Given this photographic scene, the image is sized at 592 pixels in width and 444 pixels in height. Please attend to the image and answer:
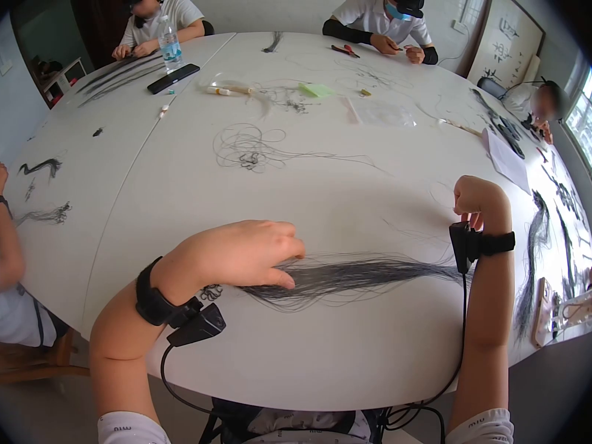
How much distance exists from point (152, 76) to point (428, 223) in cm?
87.3

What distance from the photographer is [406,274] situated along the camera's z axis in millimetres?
293

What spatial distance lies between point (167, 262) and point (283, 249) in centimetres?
11.2

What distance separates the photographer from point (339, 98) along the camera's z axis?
462 millimetres

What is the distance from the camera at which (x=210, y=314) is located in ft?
0.665

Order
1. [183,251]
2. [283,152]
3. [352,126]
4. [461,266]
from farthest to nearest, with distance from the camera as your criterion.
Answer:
[352,126] > [283,152] > [461,266] > [183,251]

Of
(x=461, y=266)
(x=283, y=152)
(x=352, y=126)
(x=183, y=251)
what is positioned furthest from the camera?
(x=352, y=126)

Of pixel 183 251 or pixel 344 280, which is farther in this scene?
pixel 344 280

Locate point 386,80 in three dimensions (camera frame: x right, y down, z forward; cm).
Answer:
(29.2, -44.3, 57.0)

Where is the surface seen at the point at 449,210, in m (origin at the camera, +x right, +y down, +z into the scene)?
(0.284, -0.021, 0.347)

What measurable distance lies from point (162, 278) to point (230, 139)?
0.293m

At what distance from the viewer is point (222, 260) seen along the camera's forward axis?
0.179m

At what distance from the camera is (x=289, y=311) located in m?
0.267

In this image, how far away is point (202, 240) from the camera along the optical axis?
18.8 cm

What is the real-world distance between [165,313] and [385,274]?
0.273 m

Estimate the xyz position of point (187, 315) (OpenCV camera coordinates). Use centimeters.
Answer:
(-10.7, 9.4, 19.3)

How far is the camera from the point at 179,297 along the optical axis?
0.174 m

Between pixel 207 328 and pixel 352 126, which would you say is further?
pixel 352 126

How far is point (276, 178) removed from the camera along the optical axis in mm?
346

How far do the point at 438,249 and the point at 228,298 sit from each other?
0.324 m

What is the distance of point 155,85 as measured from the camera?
1.629 feet

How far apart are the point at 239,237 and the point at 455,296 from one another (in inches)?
12.47

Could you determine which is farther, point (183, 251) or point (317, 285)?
point (317, 285)
